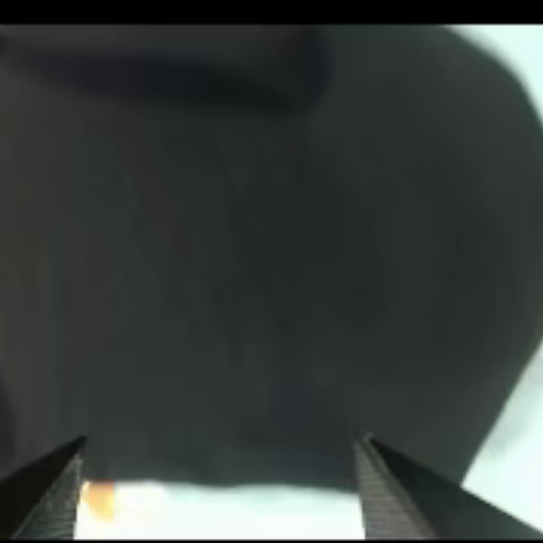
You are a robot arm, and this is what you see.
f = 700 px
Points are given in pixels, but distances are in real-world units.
direct distance pixel (394,489)–pixel (167,440) - 18.8 centimeters
dist pixel (38,504) to pixel (173,256) - 16.3 centimeters
depth order pixel (394,489) vs pixel (167,440) - farther - pixel (167,440)
pixel (173,256) camera distance - 30.0 centimeters
pixel (256,366) or pixel (38,504) farther away - pixel (256,366)
pixel (256,366) → pixel (360,446) length - 10.0 centimeters
pixel (360,446) depth estimate - 19.3 centimeters
